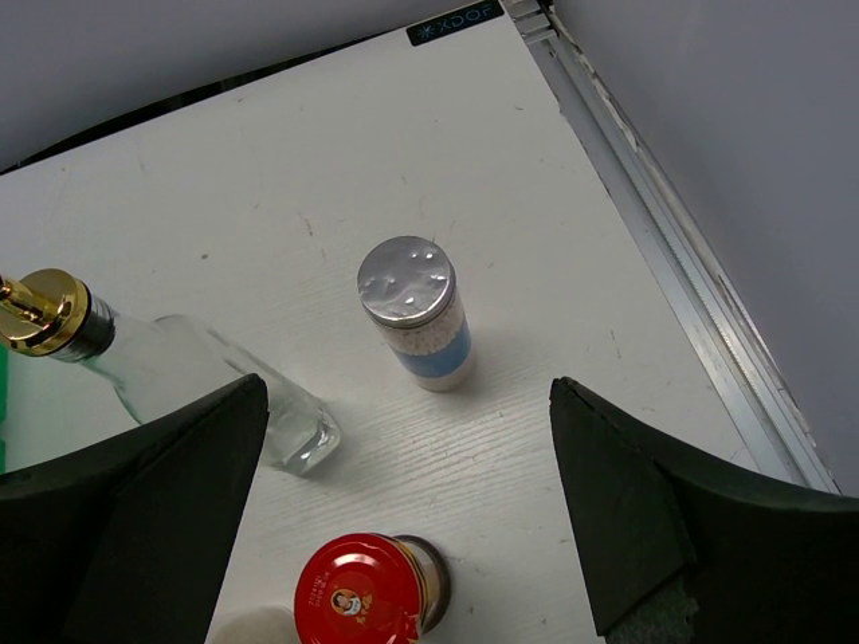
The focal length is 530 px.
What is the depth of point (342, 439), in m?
0.433
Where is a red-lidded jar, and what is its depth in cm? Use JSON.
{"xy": [371, 589], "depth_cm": 26.1}
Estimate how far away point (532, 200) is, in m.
0.487
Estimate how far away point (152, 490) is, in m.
0.089
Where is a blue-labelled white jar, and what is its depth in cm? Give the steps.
Pixel: (407, 275)
Endpoints: (385, 337), (456, 289)
Size in the image = √((456 − 385)² + (337 − 289)²) = 86 px
Real size ≈ 5.3 cm
Distance from the camera = focal length × real size ÷ size in the image = 530 × 5.3 ÷ 86 = 32.7 cm
